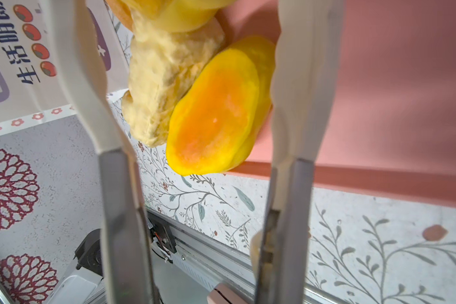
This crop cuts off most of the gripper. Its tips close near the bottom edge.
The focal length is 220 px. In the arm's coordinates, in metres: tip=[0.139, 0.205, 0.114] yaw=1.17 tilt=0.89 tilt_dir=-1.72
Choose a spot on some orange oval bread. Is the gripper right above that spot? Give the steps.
Orange oval bread: pixel (214, 117)
Spot straight below the gripper: (324, 190)
Error right in the picture ≈ -0.066 m
Error up in the picture ≈ 0.040 m
Picture right, in the arm's axes = (cos(yaw), sin(yaw)) = (cos(1.17), sin(1.17)) = (0.390, 0.921)
Picture up, in the arm's axes = (-sin(yaw), cos(yaw)) = (-0.921, 0.390)
Move = error right · picture right + error up · picture up = -0.066 · (0.390, 0.921) + 0.040 · (-0.921, 0.390) = (-0.063, -0.045) m
New position = tip + move = (0.139, 0.205) + (-0.063, -0.045) = (0.076, 0.160) m
Length of the move = √((-0.063)² + (-0.045)²) = 0.077 m
Lined up (within 0.02 m)? 0.077 ≥ 0.02, so no
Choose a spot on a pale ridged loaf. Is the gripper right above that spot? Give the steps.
Pale ridged loaf: pixel (167, 72)
Spot straight below the gripper: (324, 190)
Error right in the picture ≈ -0.091 m
Error up in the picture ≈ 0.063 m
Picture right, in the arm's axes = (cos(yaw), sin(yaw)) = (cos(1.17), sin(1.17)) = (0.390, 0.921)
Picture up, in the arm's axes = (-sin(yaw), cos(yaw)) = (-0.921, 0.390)
Move = error right · picture right + error up · picture up = -0.091 · (0.390, 0.921) + 0.063 · (-0.921, 0.390) = (-0.094, -0.059) m
New position = tip + move = (0.139, 0.205) + (-0.094, -0.059) = (0.045, 0.146) m
Length of the move = √((-0.094)² + (-0.059)²) = 0.111 m
Lined up (within 0.02 m)? 0.111 ≥ 0.02, so no
